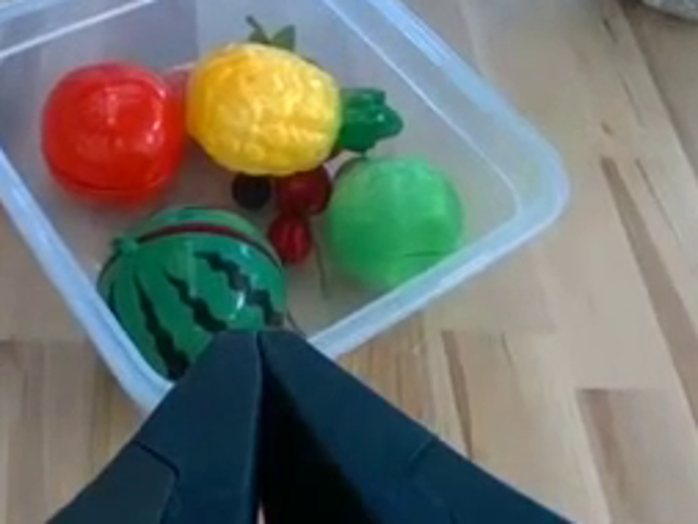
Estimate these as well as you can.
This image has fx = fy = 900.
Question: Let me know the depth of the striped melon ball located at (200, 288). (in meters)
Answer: 0.272 meters

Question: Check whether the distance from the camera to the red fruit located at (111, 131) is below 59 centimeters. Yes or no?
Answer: yes

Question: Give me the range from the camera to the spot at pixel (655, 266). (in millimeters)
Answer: 422 millimeters

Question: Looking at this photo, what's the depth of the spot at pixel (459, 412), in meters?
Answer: 0.353 meters

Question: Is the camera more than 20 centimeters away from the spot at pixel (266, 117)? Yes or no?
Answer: yes

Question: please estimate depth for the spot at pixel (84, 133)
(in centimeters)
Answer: 32.5 centimeters

